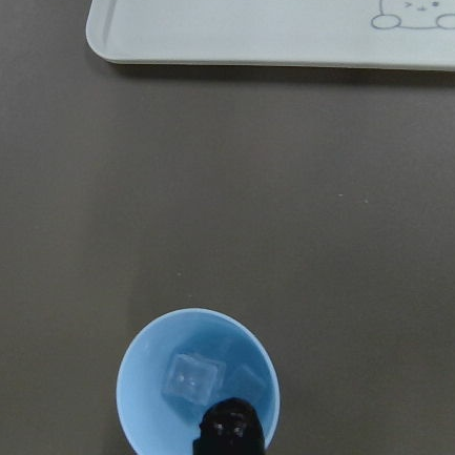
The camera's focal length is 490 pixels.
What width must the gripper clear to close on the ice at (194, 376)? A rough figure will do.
Best guess: 3cm.
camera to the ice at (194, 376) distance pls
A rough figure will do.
28cm, roughly.
